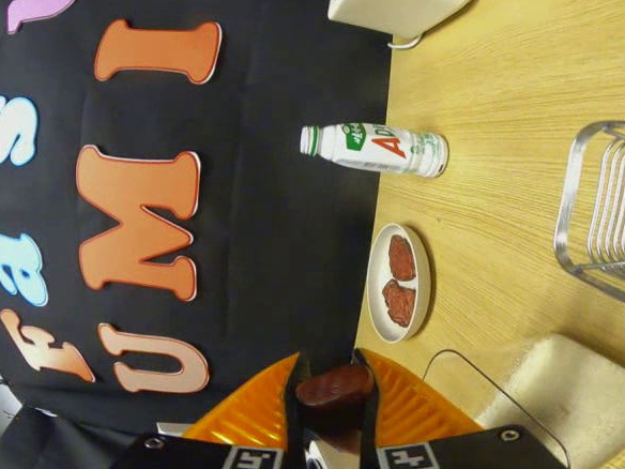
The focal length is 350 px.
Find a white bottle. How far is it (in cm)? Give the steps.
Position in the image: (374, 147)
Endpoints: (302, 136), (446, 159)
Apparent size = sqrt((446 - 302)**2 + (159 - 136)**2) = 146 px
Real size ~ 17.2 cm
Depth = focal length * real size / apparent size = 350 * 17.2 / 146 = 41.2 cm
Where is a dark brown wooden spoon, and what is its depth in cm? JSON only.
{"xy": [333, 384], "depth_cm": 10.3}
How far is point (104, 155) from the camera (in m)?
0.628
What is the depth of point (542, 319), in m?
0.228
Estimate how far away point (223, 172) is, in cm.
69.3
